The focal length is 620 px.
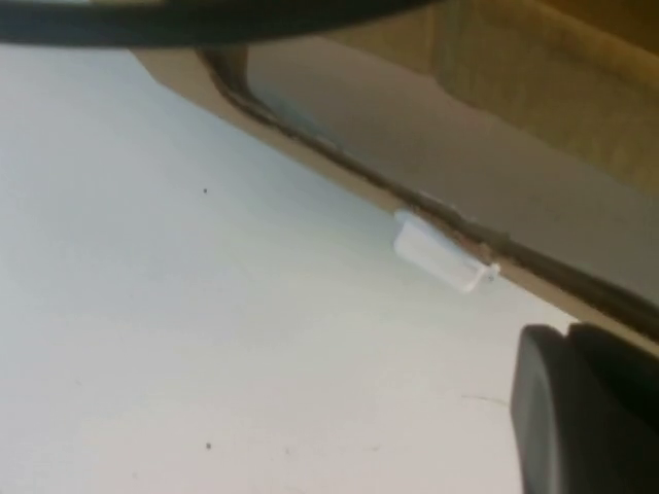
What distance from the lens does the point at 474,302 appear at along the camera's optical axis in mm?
371

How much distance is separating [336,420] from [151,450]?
111 millimetres

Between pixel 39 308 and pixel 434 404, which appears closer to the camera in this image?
pixel 434 404

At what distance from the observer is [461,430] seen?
1.143 feet

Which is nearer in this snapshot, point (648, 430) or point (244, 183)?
point (648, 430)

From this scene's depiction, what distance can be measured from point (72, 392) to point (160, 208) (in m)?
0.13

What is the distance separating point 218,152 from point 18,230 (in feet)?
0.49

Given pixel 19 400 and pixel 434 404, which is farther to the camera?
pixel 19 400

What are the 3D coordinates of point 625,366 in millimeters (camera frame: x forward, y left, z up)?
(96, -47, -17)

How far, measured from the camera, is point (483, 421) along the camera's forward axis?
1.143 feet

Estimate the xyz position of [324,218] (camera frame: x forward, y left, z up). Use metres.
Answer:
(0.404, -0.002, 0.023)

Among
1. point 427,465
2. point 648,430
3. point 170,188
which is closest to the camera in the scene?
point 648,430

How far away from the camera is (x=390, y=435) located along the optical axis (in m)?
0.35

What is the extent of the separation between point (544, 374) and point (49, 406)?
0.36 meters

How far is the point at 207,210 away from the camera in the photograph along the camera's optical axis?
419 mm

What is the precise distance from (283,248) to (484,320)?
13.2cm

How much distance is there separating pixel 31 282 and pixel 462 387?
0.29 m

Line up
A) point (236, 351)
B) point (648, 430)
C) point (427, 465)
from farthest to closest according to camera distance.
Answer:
point (236, 351)
point (427, 465)
point (648, 430)

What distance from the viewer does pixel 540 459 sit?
103 mm

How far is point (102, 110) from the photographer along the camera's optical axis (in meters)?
0.46

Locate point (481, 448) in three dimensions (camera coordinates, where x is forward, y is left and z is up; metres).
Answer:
(0.344, -0.088, -0.107)

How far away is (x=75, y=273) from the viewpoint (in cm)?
41.7

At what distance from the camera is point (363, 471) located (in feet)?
1.14
